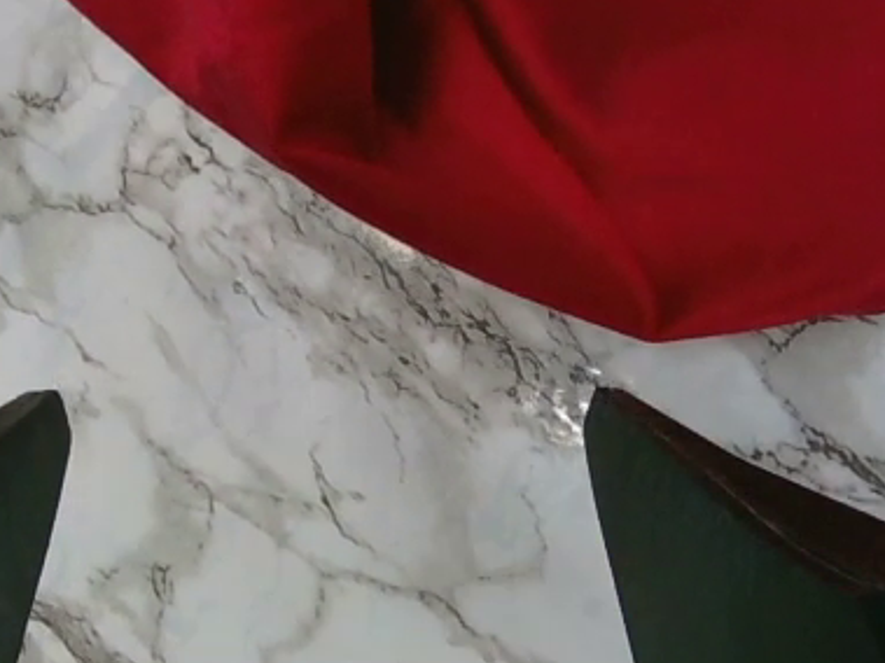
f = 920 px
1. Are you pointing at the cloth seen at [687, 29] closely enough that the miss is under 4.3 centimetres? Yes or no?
No
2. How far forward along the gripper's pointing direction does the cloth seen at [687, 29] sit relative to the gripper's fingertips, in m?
0.09
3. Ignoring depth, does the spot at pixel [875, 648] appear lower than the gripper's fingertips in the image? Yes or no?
Yes
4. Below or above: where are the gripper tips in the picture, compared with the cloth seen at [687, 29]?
Below
